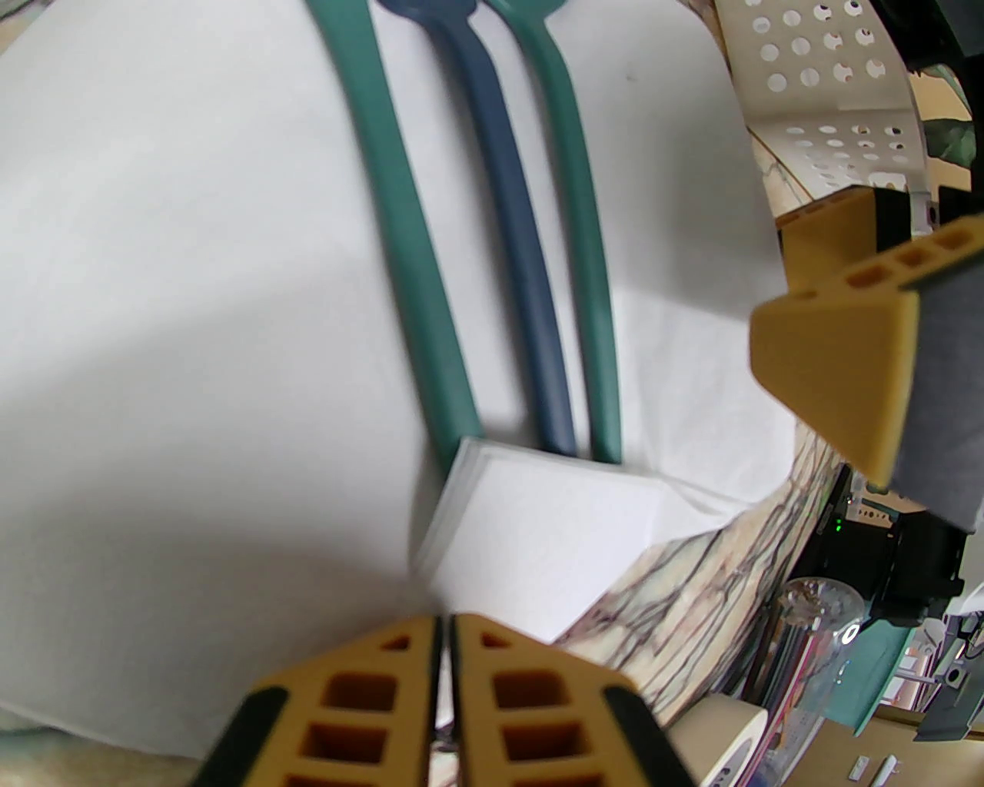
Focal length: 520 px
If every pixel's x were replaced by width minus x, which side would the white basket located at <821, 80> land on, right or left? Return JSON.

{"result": "left"}

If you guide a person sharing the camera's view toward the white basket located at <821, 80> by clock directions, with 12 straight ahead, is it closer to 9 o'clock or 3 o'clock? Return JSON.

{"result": "3 o'clock"}

